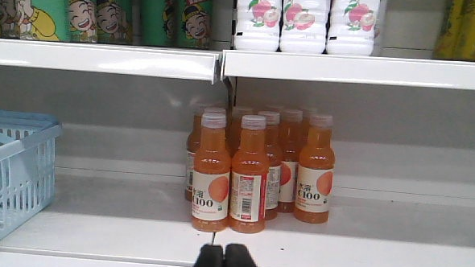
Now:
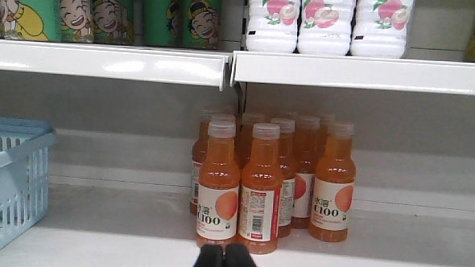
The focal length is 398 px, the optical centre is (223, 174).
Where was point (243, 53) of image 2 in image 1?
[232, 52]
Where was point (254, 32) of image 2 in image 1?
[241, 33]
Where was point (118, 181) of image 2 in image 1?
[118, 172]
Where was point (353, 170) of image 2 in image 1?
[332, 158]
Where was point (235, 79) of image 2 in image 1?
[225, 74]
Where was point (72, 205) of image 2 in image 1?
[75, 193]
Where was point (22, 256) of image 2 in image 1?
[34, 236]
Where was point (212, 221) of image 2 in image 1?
[205, 203]
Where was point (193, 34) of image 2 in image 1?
[187, 35]
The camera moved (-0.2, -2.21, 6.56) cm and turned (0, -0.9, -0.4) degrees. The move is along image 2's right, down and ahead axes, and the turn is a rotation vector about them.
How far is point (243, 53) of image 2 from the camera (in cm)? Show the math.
Match in image 1: (232, 52)
Lens distortion: small
Corrected for the turn = (232, 52) rotated by (0, 0.9, 0.4) degrees = (239, 52)
Disparity in x = 239 - 243 = -4 px, too small to triangulate
Estimated depth ≈ 40.5 cm
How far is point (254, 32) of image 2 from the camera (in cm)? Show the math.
Match in image 1: (241, 33)
Lens distortion: small
Corrected for the turn = (241, 33) rotated by (0, 0.9, 0.4) degrees = (248, 33)
Disparity in x = 248 - 254 = -6 px, too small to triangulate
Estimated depth ≈ 48.8 cm
